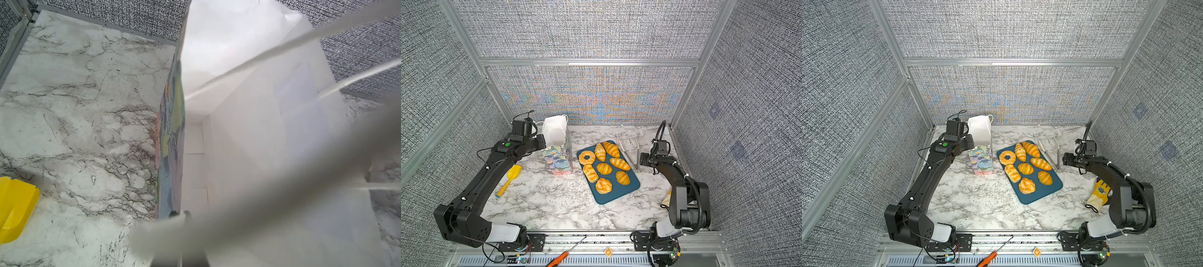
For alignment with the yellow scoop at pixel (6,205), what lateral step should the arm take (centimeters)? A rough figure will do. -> 27 cm left
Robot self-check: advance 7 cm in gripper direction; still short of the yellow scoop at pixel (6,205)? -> yes
